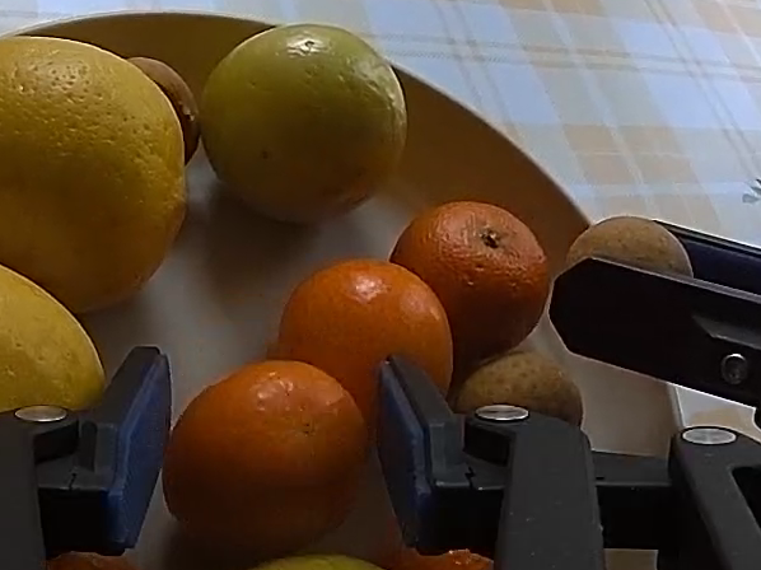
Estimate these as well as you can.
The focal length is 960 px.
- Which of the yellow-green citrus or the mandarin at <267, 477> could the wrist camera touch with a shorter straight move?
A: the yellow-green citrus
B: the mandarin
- B: the mandarin
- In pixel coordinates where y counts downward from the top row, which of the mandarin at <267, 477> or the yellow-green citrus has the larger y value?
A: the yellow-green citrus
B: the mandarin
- B: the mandarin
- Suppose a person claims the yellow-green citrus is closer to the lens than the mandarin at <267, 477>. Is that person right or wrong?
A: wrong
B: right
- A: wrong
